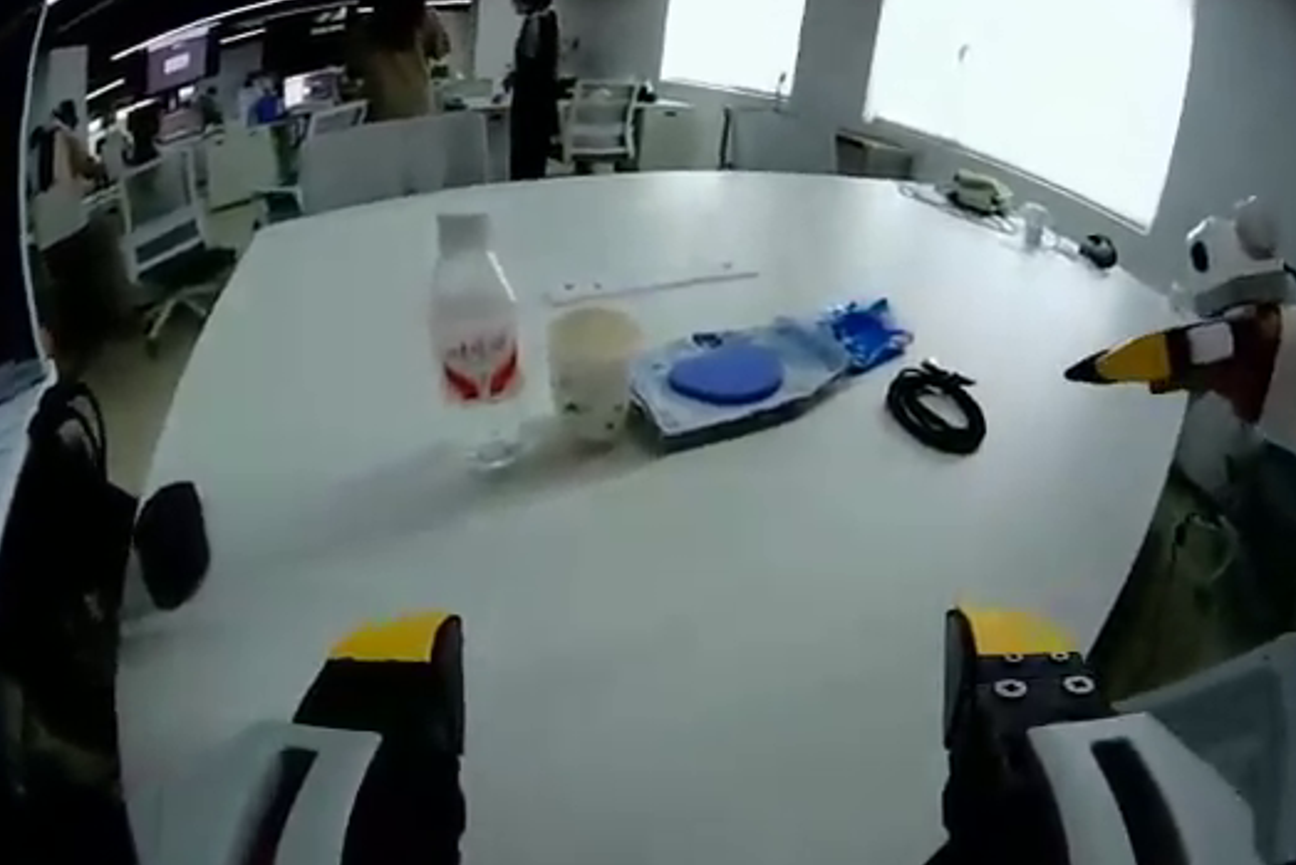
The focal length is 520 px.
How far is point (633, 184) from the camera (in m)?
1.070
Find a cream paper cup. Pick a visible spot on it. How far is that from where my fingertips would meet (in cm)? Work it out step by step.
Where the fingertips would meet: at (694, 590), depth ~ 12.4 cm
Cream paper cup: at (591, 370), depth ~ 33.6 cm
Forward = object depth - fingertip depth = 33.6 - 12.4 = 21.2 cm
Right of the fingertips ~ -7.1 cm
Down from the fingertips ~ -6.2 cm
Straight-line distance = sqrt(forward**2 + right**2 + down**2) = sqrt(21.2**2 + (-7.1)**2 + (-6.2)**2) = 23.2 cm
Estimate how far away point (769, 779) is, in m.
0.194
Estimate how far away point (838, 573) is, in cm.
30.6
